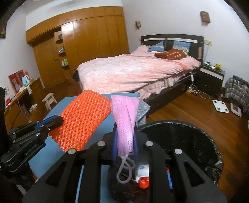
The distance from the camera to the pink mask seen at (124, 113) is 12 cm.
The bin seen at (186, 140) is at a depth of 29 cm.
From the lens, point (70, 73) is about 273 cm away.
